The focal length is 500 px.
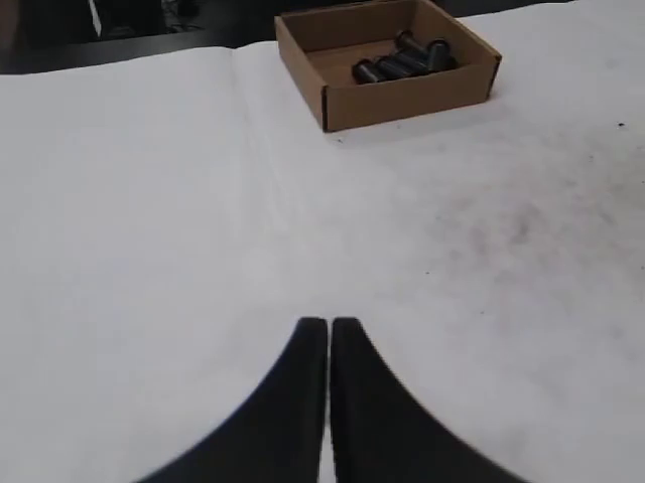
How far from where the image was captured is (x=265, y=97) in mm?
447

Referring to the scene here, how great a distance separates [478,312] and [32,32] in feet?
4.547

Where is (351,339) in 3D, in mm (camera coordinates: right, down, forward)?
(6, 25, 102)

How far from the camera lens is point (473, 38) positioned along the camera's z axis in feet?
1.417

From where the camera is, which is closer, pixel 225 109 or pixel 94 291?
pixel 94 291

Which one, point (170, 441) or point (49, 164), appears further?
point (49, 164)

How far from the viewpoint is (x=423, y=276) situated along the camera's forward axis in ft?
0.944

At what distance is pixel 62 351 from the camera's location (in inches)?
10.15

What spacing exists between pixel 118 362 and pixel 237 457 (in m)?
0.214

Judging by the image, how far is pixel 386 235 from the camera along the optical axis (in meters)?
0.312

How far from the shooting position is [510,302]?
27.3 centimetres

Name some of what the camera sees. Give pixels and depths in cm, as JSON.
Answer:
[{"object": "box", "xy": [403, 101], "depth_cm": 40.1}]

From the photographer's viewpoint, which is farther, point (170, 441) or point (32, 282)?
point (32, 282)

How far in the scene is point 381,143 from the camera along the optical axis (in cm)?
38.9

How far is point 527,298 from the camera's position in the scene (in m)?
0.275

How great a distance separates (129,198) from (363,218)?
0.163m

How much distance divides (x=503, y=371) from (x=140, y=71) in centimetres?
42.4

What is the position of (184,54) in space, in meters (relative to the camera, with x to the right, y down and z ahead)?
(-0.143, -0.171, 0.516)
